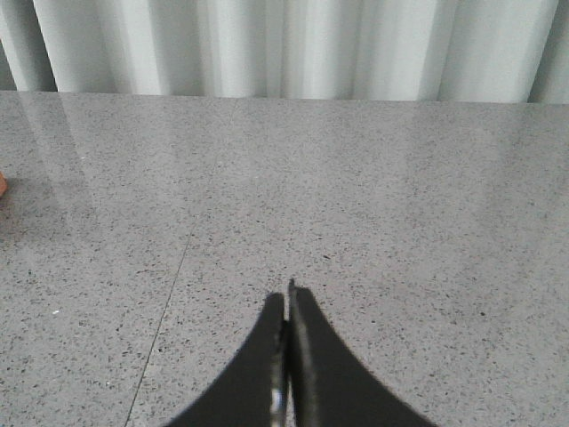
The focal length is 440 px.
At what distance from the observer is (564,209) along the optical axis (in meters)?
0.44

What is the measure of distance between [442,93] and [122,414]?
2.073ft

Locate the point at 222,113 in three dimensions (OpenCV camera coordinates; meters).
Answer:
(-0.084, -0.127, 0.622)

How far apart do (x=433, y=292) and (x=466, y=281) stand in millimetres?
32

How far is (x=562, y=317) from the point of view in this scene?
0.33m

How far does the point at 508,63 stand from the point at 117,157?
0.56 metres

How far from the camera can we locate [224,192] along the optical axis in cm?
45.6

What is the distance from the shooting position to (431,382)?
0.924ft

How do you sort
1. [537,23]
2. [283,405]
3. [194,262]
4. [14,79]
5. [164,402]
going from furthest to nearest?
1. [14,79]
2. [537,23]
3. [194,262]
4. [164,402]
5. [283,405]

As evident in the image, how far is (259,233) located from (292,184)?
0.295 ft

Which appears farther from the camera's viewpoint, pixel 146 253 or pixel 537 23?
pixel 537 23

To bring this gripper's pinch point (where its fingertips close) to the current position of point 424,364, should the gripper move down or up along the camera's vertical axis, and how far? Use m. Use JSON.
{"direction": "down", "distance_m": 0.075}

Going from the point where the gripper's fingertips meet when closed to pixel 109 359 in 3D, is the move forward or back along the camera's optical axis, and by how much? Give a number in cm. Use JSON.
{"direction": "forward", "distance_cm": 17.6}

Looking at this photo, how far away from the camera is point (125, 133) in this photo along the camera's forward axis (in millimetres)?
564

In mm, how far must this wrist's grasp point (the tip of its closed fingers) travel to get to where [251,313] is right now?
216

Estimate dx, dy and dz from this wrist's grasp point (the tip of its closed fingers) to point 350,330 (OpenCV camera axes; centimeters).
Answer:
(4.6, 5.9, 19.8)

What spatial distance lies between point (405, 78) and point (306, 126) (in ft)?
0.60

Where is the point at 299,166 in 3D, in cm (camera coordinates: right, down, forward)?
(2.0, -4.2, 50.1)

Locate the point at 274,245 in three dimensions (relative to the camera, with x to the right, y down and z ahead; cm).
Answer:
(-0.7, 3.8, 38.7)

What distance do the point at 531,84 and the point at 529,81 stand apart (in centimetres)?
1.0

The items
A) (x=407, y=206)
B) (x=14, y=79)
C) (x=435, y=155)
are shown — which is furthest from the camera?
(x=14, y=79)

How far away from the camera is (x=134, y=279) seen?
0.35 meters

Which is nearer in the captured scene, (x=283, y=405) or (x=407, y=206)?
(x=283, y=405)

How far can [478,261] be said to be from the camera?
375mm

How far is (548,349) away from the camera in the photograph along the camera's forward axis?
11.96 inches

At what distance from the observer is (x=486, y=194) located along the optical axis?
460 mm

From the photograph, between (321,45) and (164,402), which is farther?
(321,45)
